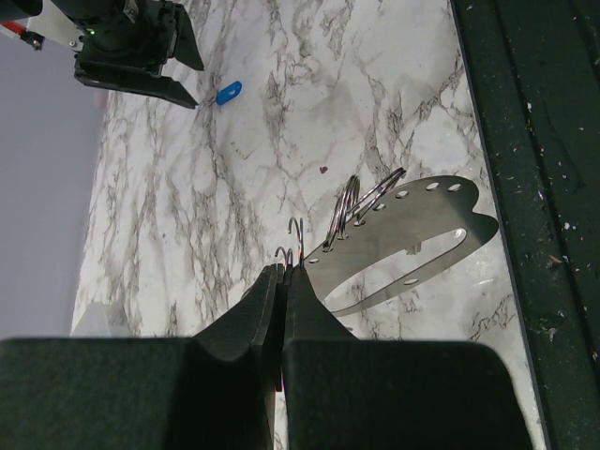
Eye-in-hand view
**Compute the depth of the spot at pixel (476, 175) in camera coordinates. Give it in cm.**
Roughly 26.2 cm.

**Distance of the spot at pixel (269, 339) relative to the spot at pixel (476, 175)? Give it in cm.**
approx 22.6 cm

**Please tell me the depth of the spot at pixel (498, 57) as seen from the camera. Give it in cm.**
The depth is 27.7 cm.

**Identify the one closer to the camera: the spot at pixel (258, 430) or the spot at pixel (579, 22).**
Looks like the spot at pixel (258, 430).

